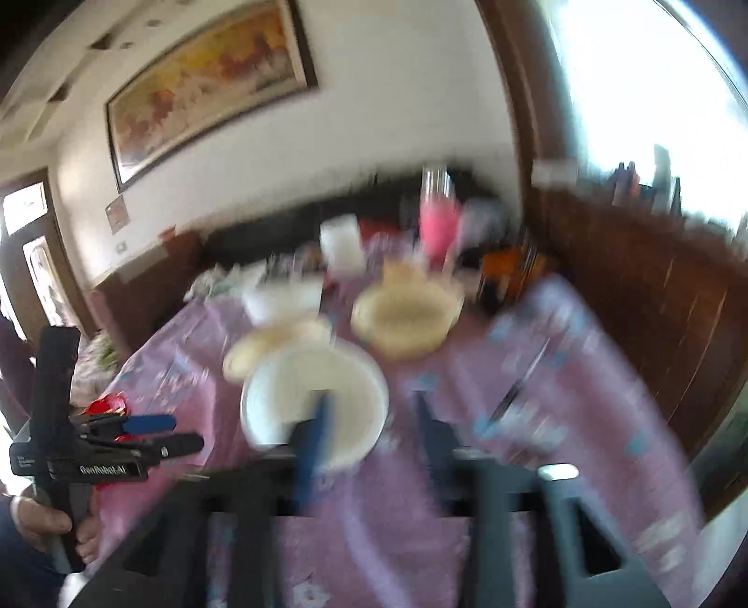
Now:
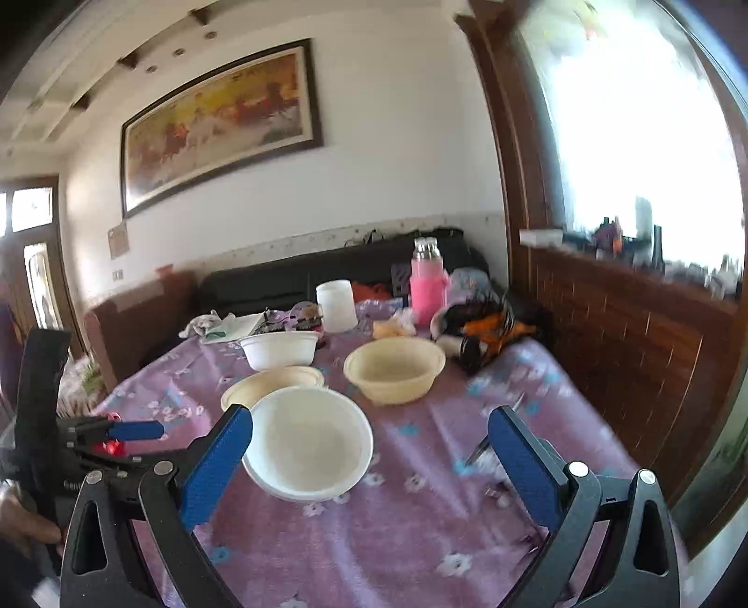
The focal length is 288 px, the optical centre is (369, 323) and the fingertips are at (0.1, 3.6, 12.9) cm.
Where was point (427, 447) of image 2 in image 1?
[447, 402]
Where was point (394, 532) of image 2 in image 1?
[412, 507]
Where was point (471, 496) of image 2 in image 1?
[495, 461]
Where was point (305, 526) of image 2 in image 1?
[316, 502]
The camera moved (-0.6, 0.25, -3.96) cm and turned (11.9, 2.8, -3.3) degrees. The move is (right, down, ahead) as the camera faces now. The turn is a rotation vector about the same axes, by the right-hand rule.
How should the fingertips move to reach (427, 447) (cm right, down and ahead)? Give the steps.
Match in image 1: (447, 402)
Lens distortion: too large to triangulate
Depth ~ 29.8 cm
Right of the camera ~ 6.6 cm
Down from the camera ~ 14.1 cm
From the fingertips = (right, down, depth) - fingertips = (6.6, 14.1, 29.8) - (0.1, 3.6, 12.9) = (6.5, 10.5, 16.9) cm
If I closed now, would that point be between the fingertips? no
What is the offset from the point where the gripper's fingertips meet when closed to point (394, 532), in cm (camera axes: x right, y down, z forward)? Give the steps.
Match in image 1: (412, 507)
Lens distortion: too large to triangulate
Depth ~ 20.0 cm
Right of the camera ~ 2.2 cm
Down from the camera ~ 18.2 cm
From the fingertips = (right, down, depth) - fingertips = (2.2, 18.2, 20.0) - (0.1, 3.6, 12.9) = (2.1, 14.6, 7.1) cm
If I closed now, would that point be between the fingertips? no
